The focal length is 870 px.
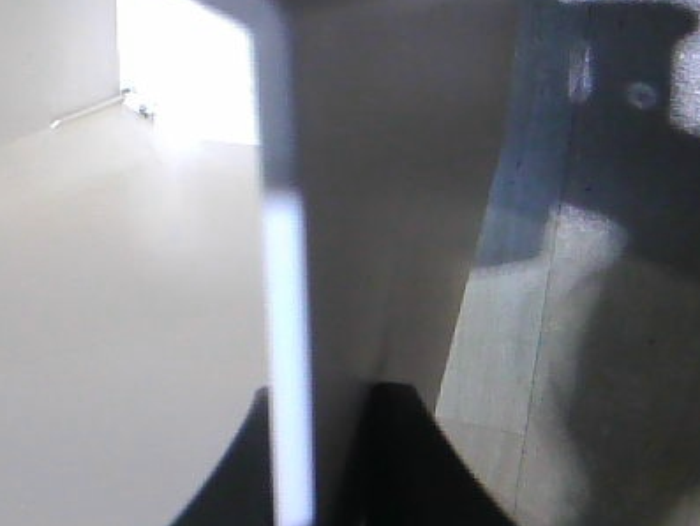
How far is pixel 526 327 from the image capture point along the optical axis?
27.41 inches

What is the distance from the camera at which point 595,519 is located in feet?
2.38

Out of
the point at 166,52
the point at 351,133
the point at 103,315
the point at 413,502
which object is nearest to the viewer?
the point at 413,502

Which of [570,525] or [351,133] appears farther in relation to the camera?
[570,525]

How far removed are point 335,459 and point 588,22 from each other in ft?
1.90

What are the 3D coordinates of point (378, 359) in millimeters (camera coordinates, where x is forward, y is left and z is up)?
(142, -5, -16)

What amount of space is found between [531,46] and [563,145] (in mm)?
78

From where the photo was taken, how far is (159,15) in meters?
0.61

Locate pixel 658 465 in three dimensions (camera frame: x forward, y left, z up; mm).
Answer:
(703, -243, -159)

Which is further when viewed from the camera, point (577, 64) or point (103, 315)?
point (577, 64)

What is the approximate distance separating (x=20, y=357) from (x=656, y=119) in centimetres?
48.2

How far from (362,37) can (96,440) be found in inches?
8.39

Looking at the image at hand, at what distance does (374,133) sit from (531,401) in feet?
2.02

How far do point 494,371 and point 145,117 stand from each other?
1.107ft

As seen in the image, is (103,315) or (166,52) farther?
(166,52)

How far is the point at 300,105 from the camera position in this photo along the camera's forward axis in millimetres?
90

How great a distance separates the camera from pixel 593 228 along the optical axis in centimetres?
66.8

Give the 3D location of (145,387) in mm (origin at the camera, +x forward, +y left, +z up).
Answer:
(321, 75, -46)

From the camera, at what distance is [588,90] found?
2.083 feet

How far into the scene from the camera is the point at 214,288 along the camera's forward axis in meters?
0.41

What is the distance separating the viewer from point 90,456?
0.918ft

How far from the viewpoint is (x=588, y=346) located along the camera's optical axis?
2.259ft

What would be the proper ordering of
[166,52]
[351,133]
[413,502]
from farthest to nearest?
[166,52] → [351,133] → [413,502]
